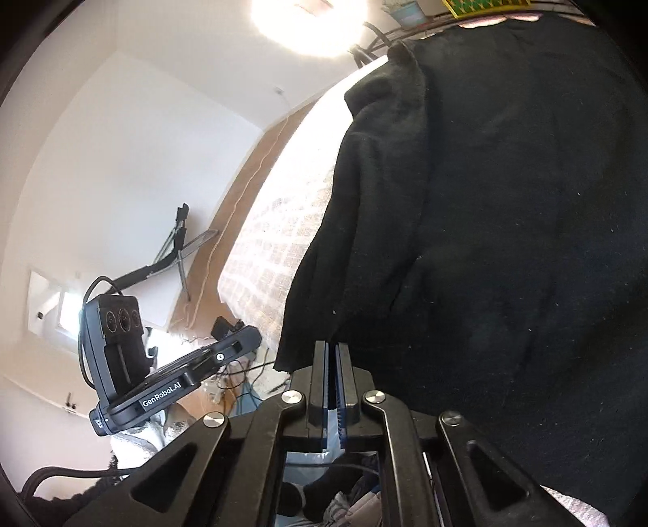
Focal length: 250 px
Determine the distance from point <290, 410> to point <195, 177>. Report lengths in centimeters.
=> Approximately 254.3 centimeters
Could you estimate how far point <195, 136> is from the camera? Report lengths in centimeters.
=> Approximately 189.7 centimeters
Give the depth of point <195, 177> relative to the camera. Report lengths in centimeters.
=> Approximately 204.5 centimeters
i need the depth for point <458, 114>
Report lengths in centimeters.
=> Approximately 15.1 centimeters
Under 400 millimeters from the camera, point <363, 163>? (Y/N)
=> Y
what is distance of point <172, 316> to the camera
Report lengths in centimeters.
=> Approximately 204.5 centimeters
